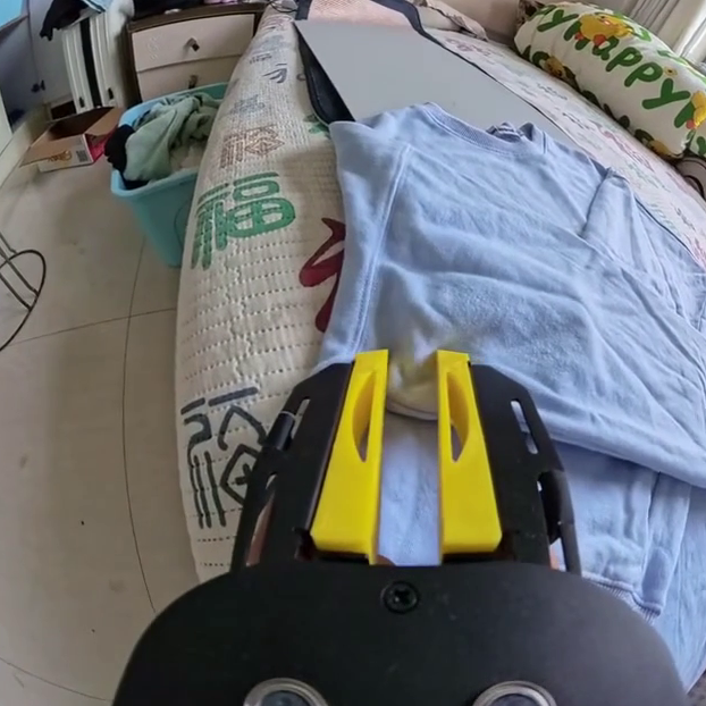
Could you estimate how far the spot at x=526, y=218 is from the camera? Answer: 9.1 inches or so.
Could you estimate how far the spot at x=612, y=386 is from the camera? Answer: 6.3 inches or so.
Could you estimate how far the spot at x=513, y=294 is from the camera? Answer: 7.0 inches or so.
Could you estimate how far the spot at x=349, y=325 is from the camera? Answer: 7.2 inches or so.
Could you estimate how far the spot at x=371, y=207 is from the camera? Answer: 8.2 inches or so.
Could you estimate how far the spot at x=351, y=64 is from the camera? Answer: 16.8 inches or so.
